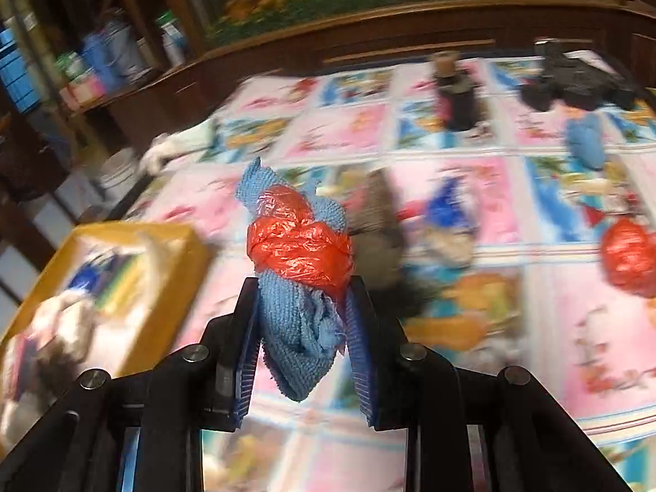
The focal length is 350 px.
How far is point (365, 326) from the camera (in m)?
0.085
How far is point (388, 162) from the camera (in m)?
0.384
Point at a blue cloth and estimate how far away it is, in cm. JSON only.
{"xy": [301, 327], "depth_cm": 10.4}
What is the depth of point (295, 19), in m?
1.258
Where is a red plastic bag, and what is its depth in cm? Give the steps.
Location: (292, 245)
Endpoints: (252, 222), (351, 257)
Size in pixels = √((351 − 252)² + (257 − 222)²) = 105 px
Actual size ≈ 3.7 cm
Distance = focal length × actual size / size in pixels = 350 × 3.7 / 105 = 12.3 cm
